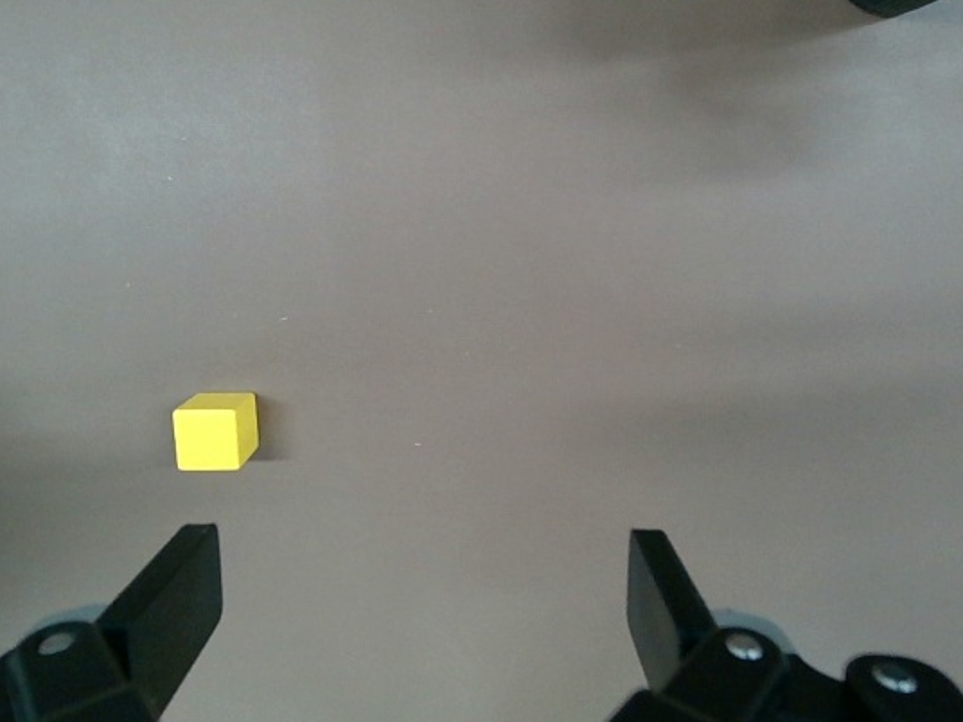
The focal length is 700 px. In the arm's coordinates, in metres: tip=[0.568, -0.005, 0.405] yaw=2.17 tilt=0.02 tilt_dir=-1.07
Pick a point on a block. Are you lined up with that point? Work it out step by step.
Block: at (214, 430)
Going straight down, the gripper lands at: (469, 310)
Gap right in the image ≈ -0.195 m
Gap up in the image ≈ -0.084 m
Image right, in the arm's axes = (cos(yaw), sin(yaw)) = (cos(2.17), sin(2.17)) = (-0.564, 0.826)
Image up, in the arm's axes = (-sin(yaw), cos(yaw)) = (-0.826, -0.564)
Move = gap right × image right + gap up × image up = -0.195 × (-0.564, 0.826) + (-0.084) × (-0.826, -0.564) = (0.179, -0.114) m
New position = tip + move = (0.568, -0.005) + (0.179, -0.114) = (0.747, -0.119) m
Distance to move = √(0.179² + (-0.114)²) = 0.212 m
Lined up (within 0.02 m)? 0.212 ≥ 0.02, so no
